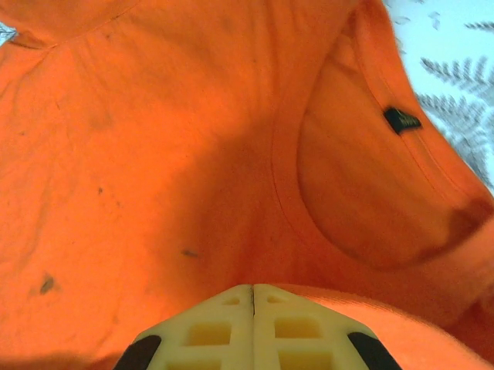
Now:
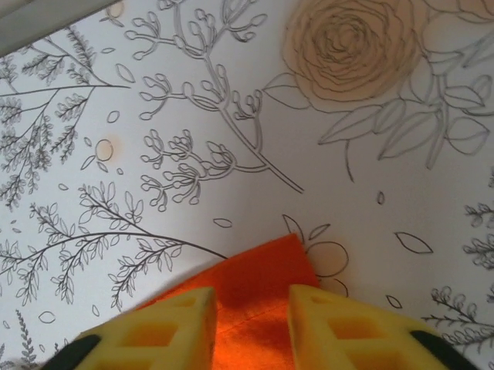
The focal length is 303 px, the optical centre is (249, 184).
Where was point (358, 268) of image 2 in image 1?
out of view
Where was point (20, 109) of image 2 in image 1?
out of view
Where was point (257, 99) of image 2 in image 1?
out of view
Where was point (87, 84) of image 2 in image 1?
out of view
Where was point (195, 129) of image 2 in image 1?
out of view
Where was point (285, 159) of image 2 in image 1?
out of view
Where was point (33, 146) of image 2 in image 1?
out of view
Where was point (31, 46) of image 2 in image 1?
out of view
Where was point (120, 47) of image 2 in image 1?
out of view
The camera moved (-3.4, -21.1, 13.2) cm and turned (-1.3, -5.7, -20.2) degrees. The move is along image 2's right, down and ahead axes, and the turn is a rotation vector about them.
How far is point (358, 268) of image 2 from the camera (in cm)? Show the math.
Match in image 1: out of view, so can't triangulate
Depth by eye ~ 8.7 cm
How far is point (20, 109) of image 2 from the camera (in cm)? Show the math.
Match in image 1: out of view, so can't triangulate
Depth by eye ~ 13.7 cm
